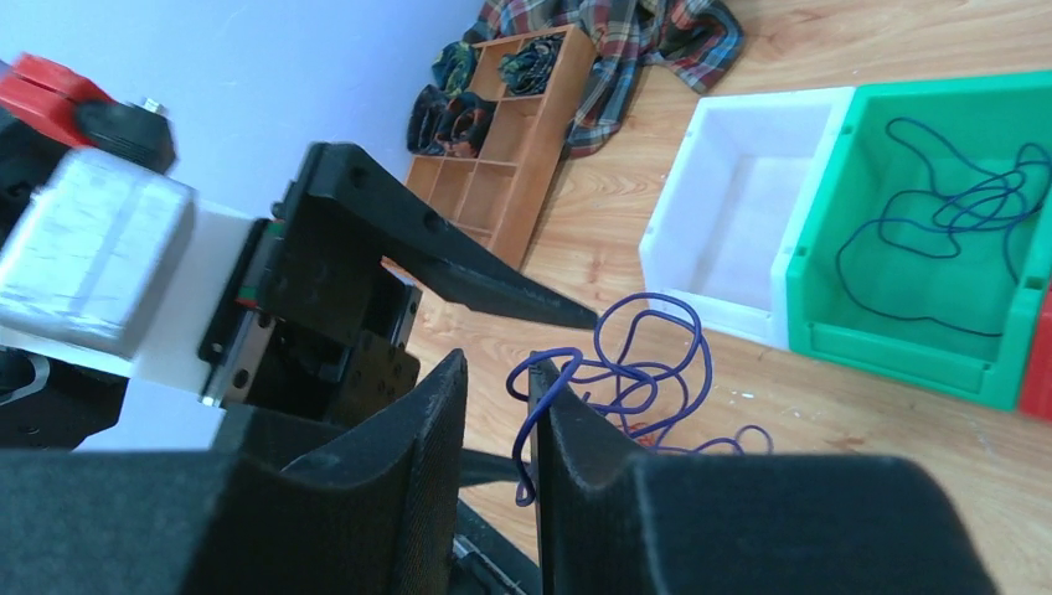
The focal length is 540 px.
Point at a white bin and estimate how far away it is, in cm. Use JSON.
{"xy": [728, 217], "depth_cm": 47.8}
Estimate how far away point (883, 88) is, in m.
0.34
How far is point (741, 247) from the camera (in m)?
0.46
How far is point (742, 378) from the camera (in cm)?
42.1
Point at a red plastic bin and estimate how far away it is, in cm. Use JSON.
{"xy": [1035, 399], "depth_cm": 27.4}
